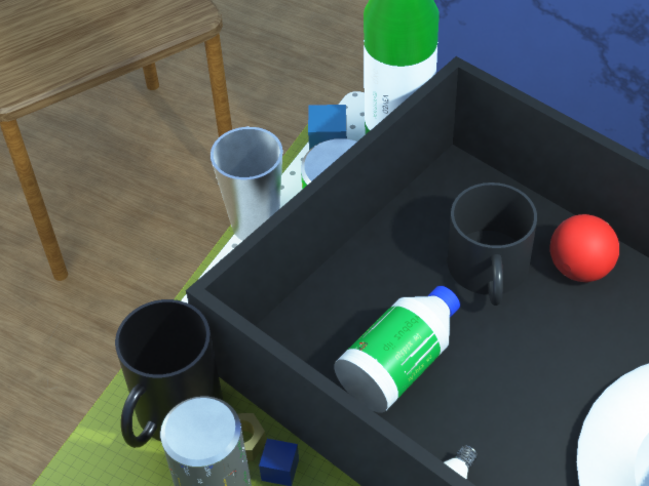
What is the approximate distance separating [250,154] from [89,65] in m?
0.84

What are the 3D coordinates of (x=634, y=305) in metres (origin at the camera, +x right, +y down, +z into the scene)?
(0.310, 0.062, 1.173)

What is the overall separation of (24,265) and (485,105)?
1310 millimetres

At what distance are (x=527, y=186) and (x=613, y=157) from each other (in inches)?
5.49

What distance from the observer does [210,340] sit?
3.395 feet

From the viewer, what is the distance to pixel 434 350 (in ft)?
3.60

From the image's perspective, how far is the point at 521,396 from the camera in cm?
111.1

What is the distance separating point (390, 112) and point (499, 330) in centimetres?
26.0

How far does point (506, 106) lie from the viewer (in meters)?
1.21

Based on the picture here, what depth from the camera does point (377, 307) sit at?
1182mm

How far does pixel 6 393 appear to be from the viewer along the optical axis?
2109 mm

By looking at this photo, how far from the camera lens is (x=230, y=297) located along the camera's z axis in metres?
1.10

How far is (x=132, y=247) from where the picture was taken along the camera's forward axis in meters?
2.31

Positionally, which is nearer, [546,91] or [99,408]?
[99,408]

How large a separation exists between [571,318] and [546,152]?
0.18 meters

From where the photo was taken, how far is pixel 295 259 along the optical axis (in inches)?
45.91

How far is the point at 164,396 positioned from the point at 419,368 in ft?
0.77

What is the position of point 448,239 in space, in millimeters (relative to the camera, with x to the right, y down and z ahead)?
(130, -4, 1234)

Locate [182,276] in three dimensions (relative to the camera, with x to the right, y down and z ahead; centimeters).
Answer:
(-27.3, 6.4, 226.1)
